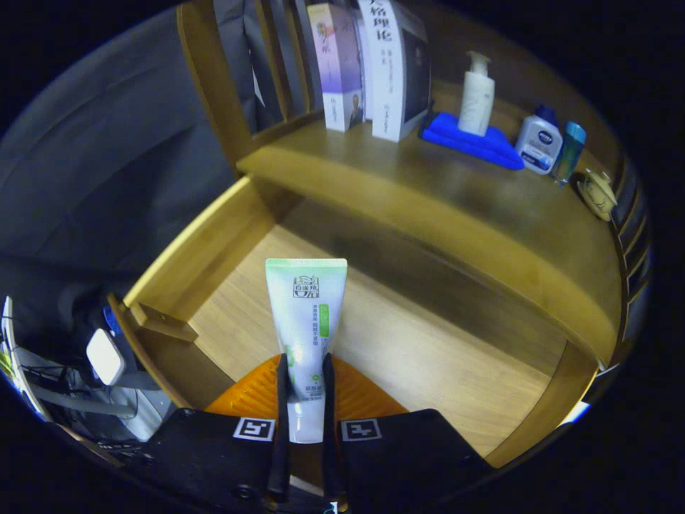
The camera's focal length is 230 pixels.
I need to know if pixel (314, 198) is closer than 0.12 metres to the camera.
No
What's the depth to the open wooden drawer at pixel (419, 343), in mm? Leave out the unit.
225
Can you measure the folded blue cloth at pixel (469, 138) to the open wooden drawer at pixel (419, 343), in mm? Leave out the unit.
284
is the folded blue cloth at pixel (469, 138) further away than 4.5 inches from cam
Yes
